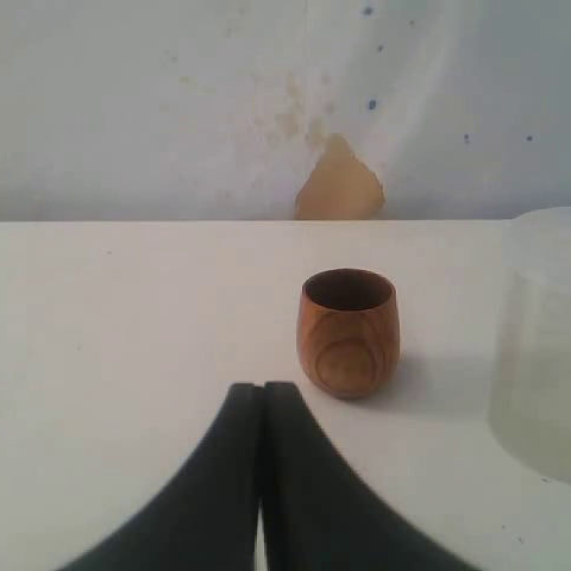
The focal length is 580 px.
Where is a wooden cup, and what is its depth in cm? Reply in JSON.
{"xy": [349, 331], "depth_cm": 39.7}
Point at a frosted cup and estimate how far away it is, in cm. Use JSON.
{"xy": [569, 346], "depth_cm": 32.0}
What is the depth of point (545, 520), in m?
0.326
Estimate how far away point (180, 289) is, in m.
0.602
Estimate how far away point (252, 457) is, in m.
0.087
